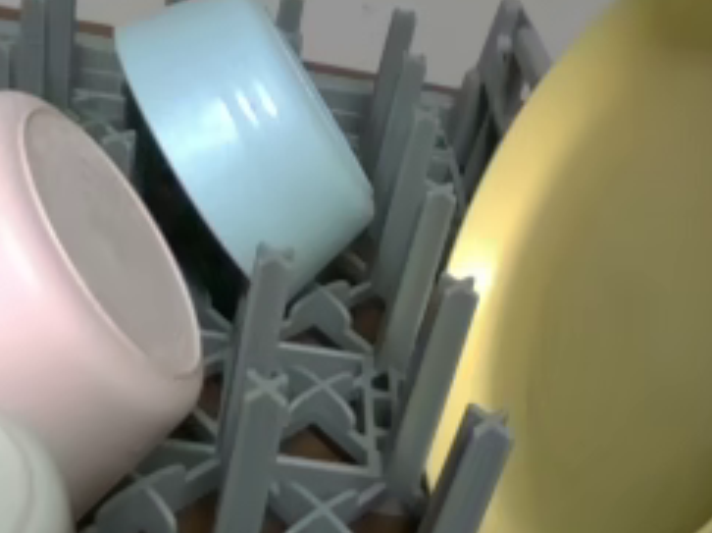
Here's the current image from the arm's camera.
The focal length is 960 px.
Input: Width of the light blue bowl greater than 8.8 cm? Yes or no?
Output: No
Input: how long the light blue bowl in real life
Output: 10.1 cm
